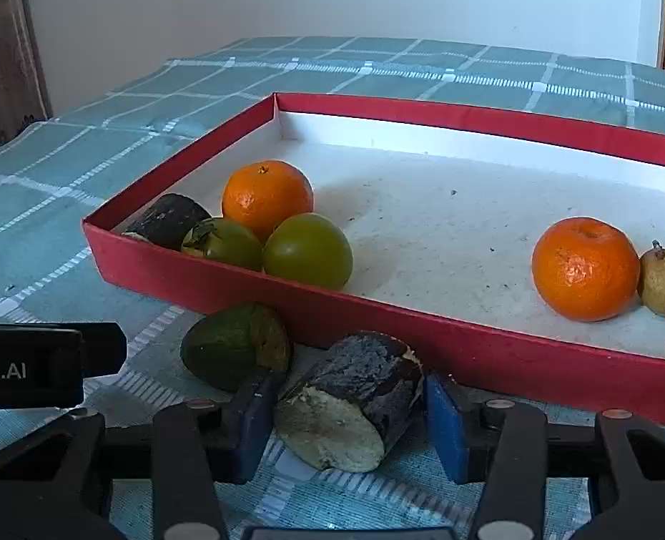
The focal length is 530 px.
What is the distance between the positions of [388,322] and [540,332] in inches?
2.69

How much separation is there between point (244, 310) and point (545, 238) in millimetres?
120

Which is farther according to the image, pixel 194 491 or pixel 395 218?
pixel 395 218

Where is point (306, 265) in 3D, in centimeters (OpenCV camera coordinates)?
(-1.0, -0.2, 20.5)

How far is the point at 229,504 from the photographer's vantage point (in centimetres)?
15.0

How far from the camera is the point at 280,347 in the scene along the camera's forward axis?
18.3cm

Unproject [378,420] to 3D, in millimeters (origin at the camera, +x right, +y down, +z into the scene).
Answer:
(12, 40, 139)

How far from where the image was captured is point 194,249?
20.7cm

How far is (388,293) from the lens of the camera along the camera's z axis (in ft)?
0.729

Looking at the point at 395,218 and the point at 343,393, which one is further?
the point at 395,218

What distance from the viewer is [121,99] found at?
1.747ft

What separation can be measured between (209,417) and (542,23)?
0.878 m

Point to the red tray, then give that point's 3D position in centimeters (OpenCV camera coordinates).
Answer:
(553, 379), at (6.9, 3.5, 15.6)

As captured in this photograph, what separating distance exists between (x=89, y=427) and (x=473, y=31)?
879 mm

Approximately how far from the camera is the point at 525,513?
60mm

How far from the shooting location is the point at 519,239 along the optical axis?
24.7 cm

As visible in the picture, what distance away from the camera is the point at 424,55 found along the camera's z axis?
0.572m

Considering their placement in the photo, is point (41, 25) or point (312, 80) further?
point (41, 25)
